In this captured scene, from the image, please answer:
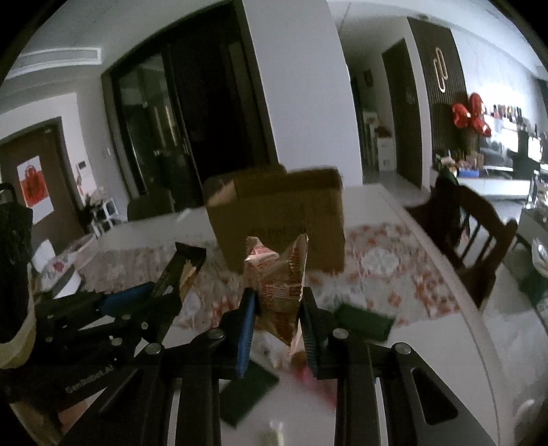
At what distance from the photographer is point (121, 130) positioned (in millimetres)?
1460

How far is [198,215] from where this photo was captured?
0.774 m

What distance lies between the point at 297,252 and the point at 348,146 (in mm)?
1450

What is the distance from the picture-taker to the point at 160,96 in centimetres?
132.4

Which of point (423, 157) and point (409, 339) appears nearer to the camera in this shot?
point (409, 339)

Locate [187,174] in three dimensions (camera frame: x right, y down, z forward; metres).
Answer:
(-0.792, -0.546, 1.697)

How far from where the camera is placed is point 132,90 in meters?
1.269

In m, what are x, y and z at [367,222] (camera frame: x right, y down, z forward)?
(0.218, -0.033, 0.481)

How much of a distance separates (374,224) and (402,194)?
2339mm

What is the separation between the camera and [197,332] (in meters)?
0.296

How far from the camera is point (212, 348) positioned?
0.065 m

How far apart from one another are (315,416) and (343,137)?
1.486m

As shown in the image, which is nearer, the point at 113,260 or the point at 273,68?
the point at 113,260

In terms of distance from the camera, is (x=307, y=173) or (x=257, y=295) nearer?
(x=257, y=295)

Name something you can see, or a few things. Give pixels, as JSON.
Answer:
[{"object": "wooden chair", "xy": [476, 233]}]

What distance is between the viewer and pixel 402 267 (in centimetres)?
32.9

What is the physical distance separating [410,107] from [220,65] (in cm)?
239.3

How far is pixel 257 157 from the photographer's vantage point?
5.181 ft
